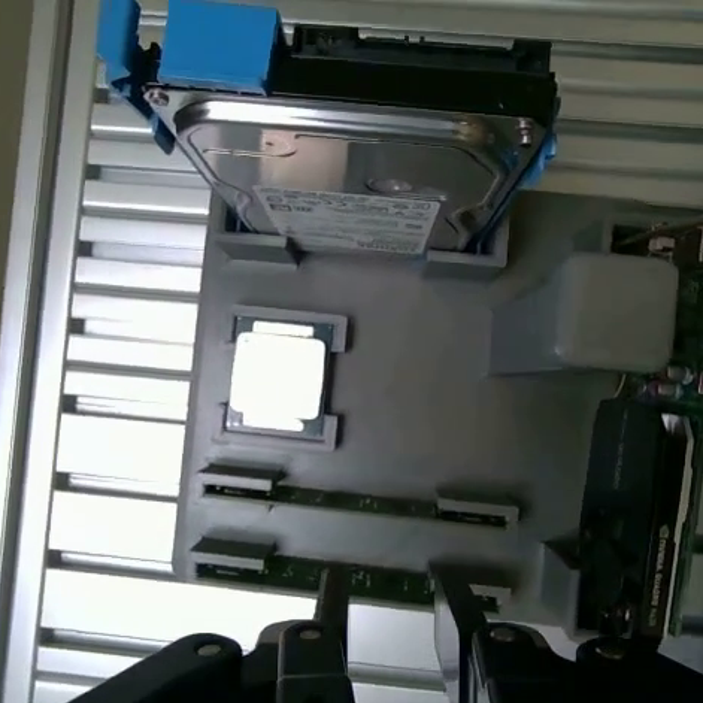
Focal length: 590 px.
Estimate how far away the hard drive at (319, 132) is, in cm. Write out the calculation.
Real span ≈ 10.9 cm
Endpoints: (142, 111), (545, 160)
Span in the image = √((545 - 142)² + (160 - 111)²) = 406 px
Depth = focal length × real span / span in the image = 590 × 10.9 / 406 = 15.8 cm
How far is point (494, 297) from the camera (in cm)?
28.3
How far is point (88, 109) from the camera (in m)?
0.303
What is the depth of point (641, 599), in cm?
20.7
